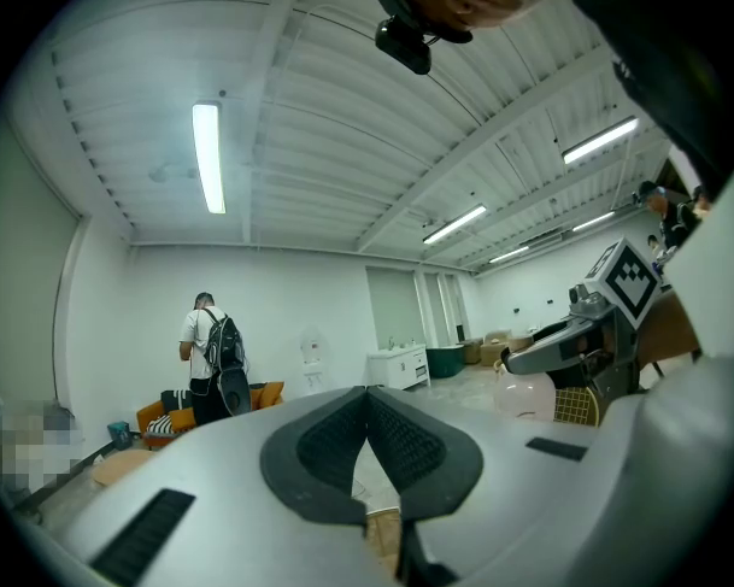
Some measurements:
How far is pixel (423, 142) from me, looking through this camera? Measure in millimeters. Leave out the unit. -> 1593
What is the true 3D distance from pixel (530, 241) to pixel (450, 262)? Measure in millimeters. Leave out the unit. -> 2505
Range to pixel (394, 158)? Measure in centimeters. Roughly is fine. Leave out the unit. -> 178
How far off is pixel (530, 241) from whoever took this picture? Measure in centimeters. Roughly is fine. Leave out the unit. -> 412
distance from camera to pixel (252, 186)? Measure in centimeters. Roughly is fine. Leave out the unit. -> 177
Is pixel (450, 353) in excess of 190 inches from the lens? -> no
